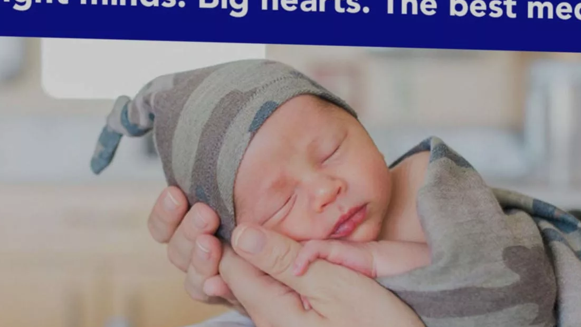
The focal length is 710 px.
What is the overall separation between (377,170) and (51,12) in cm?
115

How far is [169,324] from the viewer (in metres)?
2.29

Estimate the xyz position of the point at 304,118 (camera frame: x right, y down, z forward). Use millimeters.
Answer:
(46, -142, 2244)

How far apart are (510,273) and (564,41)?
2.59 feet

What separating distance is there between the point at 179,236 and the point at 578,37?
1.46 meters

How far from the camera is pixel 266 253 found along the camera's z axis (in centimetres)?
221

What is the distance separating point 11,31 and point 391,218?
1.35 metres

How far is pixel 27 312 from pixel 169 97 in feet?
2.71

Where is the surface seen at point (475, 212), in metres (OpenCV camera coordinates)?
(0.59, 0.16, 2.23)

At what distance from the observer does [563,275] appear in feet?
7.41

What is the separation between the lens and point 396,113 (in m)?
2.30

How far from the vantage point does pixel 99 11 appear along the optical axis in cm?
227

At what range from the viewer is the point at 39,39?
7.44 ft

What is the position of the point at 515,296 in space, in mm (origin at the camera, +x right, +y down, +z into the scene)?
(705, 416, 2197)

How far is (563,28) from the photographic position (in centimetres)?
232

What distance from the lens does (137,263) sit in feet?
7.49

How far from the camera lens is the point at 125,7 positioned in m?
2.28

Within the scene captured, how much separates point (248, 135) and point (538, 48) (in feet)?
3.29
